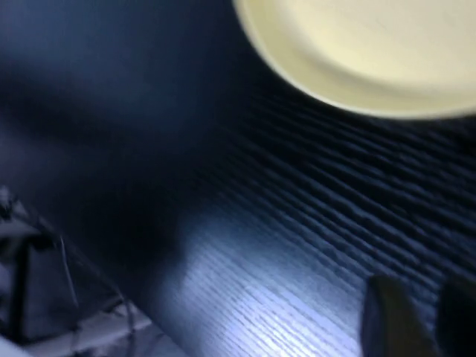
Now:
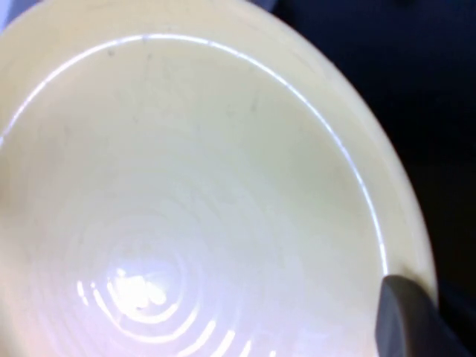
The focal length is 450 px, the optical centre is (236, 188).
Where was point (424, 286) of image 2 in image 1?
on the gripper
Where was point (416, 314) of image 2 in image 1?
on the gripper
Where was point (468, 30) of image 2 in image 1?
out of view
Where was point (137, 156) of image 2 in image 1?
out of view
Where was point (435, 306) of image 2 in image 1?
on the gripper
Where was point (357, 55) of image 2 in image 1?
out of view
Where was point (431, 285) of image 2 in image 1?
on the gripper
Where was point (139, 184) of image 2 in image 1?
out of view
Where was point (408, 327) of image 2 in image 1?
on the gripper
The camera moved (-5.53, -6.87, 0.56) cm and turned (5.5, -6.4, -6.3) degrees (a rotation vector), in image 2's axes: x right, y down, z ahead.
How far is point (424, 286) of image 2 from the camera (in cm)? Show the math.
Same point in image 1: it moves with the camera, so can't triangulate
Depth ≈ 10.8 cm
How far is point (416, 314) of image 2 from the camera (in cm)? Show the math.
Same point in image 1: it moves with the camera, so can't triangulate
Depth ≈ 9.5 cm
